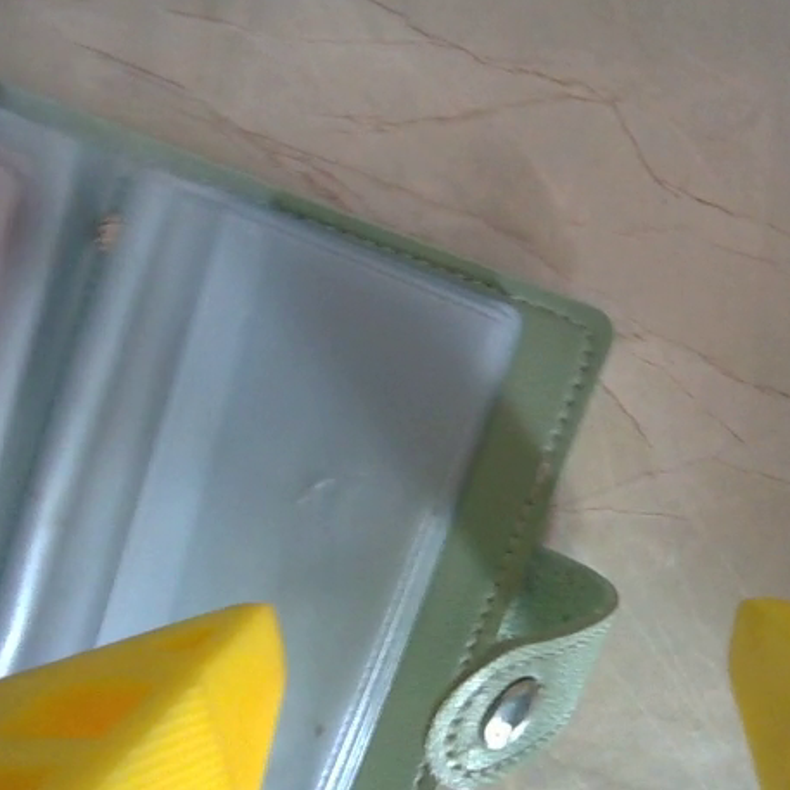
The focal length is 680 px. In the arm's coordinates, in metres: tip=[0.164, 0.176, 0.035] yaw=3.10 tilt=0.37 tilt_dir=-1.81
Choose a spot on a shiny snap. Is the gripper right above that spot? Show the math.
Shiny snap: pixel (507, 719)
Where the gripper would land: (504, 637)
Offset right in the picture ≈ 0.000 m
Offset up in the picture ≈ -0.010 m
Picture right, in the arm's axes = (cos(yaw), sin(yaw)) = (cos(3.10), sin(3.10)) = (-0.999, 0.042)
Picture up, in the arm's axes = (-sin(yaw), cos(yaw)) = (-0.042, -0.999)
Move = offset right · picture right + offset up · picture up = 0.000 · (-0.999, 0.042) + (-0.010) · (-0.042, -0.999) = (0.000, 0.010) m
Goal = tip + move = (0.164, 0.176) + (0.000, 0.010) = (0.164, 0.186) m
Length of the move = √(0.000² + 0.010²) = 0.010 m
Lined up (within 0.02 m)? 0.010 < 0.02, so yes
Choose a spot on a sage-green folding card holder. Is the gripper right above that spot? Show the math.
Sage-green folding card holder: pixel (234, 395)
Where the gripper would land: (504, 637)
Offset right in the picture ≈ -0.042 m
Offset up in the picture ≈ 0.031 m
Picture right, in the arm's axes = (cos(yaw), sin(yaw)) = (cos(3.10), sin(3.10)) = (-0.999, 0.042)
Picture up, in the arm's axes = (-sin(yaw), cos(yaw)) = (-0.042, -0.999)
Move = offset right · picture right + offset up · picture up = -0.042 · (-0.999, 0.042) + 0.031 · (-0.042, -0.999) = (0.041, -0.033) m
Goal = tip + move = (0.164, 0.176) + (0.041, -0.033) = (0.205, 0.143) m
Length of the move = √(0.041² + (-0.033)²) = 0.053 m
Lined up (within 0.02 m)? 0.053 ≥ 0.02, so no
